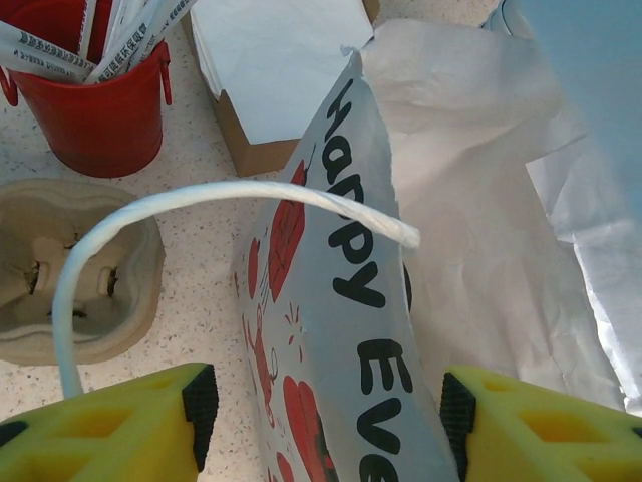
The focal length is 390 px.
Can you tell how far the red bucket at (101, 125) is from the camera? 26.7 cm
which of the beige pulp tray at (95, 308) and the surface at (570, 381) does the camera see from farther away the beige pulp tray at (95, 308)
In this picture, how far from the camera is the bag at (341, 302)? 11.3 cm
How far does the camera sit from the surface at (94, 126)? 26.6 cm
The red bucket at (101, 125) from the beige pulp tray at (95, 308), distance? 12.5 cm
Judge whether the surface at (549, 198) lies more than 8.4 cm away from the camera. yes
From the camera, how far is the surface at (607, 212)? 16.1 cm
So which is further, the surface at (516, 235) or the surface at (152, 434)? the surface at (516, 235)
